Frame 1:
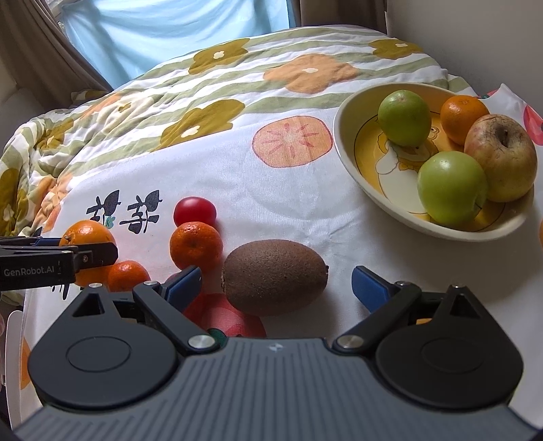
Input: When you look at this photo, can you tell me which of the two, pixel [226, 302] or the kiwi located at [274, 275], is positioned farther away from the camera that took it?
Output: pixel [226, 302]
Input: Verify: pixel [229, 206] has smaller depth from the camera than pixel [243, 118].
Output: yes
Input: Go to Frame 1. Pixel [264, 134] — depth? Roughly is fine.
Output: 268 millimetres
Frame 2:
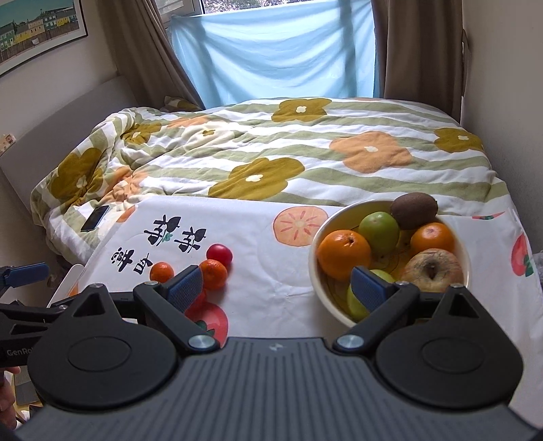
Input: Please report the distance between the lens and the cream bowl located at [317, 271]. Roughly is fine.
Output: 271 millimetres
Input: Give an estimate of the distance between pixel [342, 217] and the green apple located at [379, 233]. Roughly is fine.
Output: 63 millimetres
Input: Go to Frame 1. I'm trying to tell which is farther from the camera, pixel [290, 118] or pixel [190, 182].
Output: pixel [290, 118]
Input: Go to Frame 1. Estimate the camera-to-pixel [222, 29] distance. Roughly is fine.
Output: 1161 millimetres
